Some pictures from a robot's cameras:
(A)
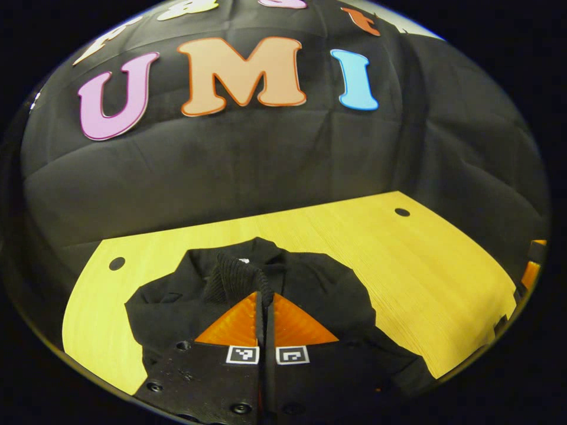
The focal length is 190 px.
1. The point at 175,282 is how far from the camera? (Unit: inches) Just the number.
10.2
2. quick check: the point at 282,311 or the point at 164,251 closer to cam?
point at 282,311
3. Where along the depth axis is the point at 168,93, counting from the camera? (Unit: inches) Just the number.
11.9
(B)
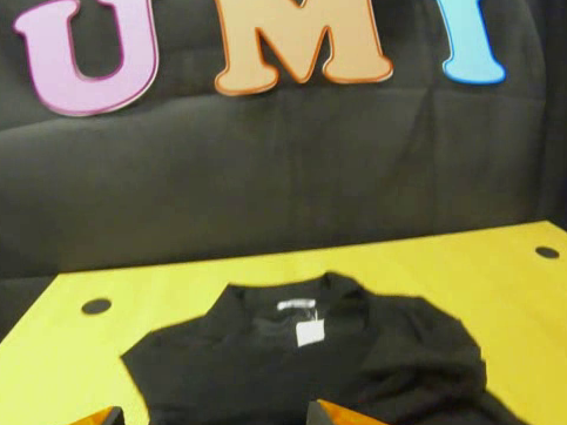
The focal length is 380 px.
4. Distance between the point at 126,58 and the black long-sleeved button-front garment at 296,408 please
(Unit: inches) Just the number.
25.1
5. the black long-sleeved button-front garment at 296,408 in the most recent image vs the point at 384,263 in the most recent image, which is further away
point at 384,263 in the most recent image
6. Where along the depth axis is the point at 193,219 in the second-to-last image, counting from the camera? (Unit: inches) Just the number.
19.1
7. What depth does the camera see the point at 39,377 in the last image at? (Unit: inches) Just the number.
13.0
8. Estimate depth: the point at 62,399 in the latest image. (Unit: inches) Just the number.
11.7
